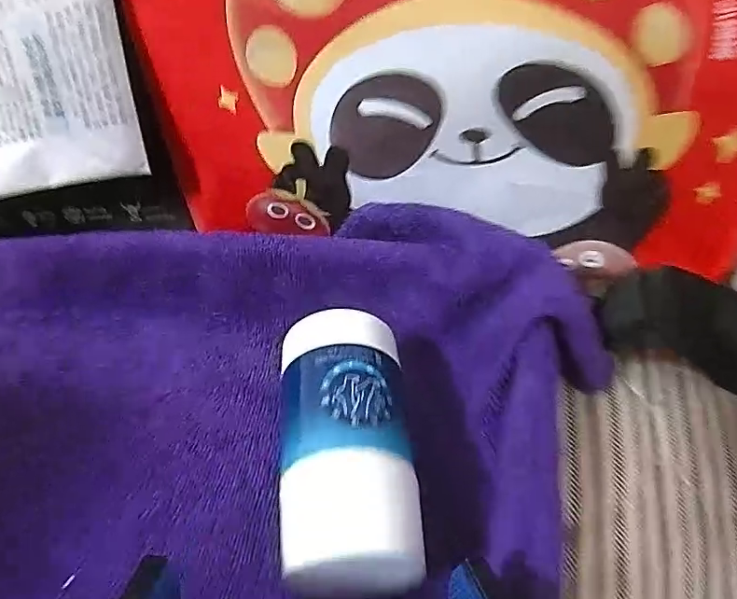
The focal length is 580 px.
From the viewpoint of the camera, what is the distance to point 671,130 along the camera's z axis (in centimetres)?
16.6

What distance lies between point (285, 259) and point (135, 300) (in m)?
0.063

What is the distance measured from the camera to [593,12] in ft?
0.478

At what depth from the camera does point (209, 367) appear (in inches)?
7.77

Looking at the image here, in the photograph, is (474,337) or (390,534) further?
(474,337)

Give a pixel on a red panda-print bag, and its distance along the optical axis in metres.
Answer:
(469,22), 0.156 metres

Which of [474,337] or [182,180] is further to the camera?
[182,180]

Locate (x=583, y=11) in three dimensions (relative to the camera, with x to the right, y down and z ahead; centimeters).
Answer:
(6.3, -8.7, 14.6)

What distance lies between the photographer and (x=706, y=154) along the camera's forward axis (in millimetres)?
169

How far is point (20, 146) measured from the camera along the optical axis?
192 millimetres

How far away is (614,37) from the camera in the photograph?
14.9 cm

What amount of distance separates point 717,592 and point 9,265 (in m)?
0.293

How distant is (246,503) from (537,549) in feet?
0.286

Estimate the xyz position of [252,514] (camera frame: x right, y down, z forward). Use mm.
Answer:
(-34, 63, 159)

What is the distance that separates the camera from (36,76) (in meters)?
0.177

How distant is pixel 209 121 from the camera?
0.635 feet

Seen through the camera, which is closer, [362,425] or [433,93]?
[362,425]

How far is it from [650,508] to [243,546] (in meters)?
0.130
